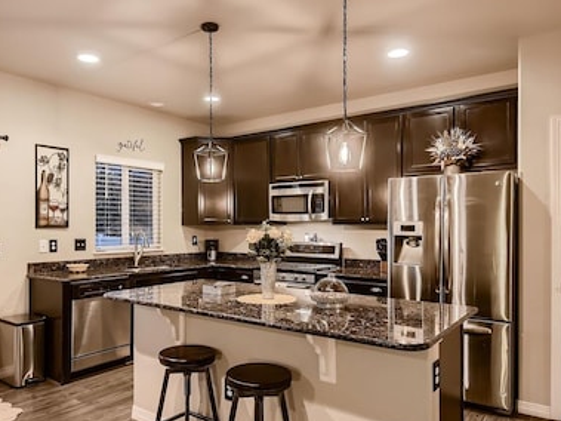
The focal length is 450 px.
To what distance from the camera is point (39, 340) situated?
3827 millimetres

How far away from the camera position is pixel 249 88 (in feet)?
15.0

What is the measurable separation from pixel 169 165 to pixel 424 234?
129 inches

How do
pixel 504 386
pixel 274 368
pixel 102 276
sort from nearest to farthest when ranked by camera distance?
pixel 274 368 < pixel 504 386 < pixel 102 276

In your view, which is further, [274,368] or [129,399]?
[129,399]

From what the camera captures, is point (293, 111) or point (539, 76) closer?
point (539, 76)

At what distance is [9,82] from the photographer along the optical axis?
4021 mm

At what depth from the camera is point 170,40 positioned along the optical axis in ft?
11.1

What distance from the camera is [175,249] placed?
5.72 m

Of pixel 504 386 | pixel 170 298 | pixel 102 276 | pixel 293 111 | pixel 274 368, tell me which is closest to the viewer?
pixel 274 368

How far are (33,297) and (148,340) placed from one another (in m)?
1.77

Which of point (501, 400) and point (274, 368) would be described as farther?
point (501, 400)

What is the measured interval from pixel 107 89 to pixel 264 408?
11.7 ft

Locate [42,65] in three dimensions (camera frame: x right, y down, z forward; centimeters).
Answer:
(-208, -125, 383)

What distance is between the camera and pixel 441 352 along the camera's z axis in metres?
2.18

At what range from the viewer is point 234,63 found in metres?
3.88

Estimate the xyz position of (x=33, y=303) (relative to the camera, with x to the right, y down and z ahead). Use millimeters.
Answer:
(-2360, 884, 4088)

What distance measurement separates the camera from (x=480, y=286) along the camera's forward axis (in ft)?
11.5

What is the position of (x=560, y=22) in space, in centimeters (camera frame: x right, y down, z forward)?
(190, -127, 332)

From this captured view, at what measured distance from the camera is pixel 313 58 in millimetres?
3815

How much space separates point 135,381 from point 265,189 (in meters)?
2.94

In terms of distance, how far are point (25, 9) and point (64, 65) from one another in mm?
1047

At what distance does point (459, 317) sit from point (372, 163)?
266 cm
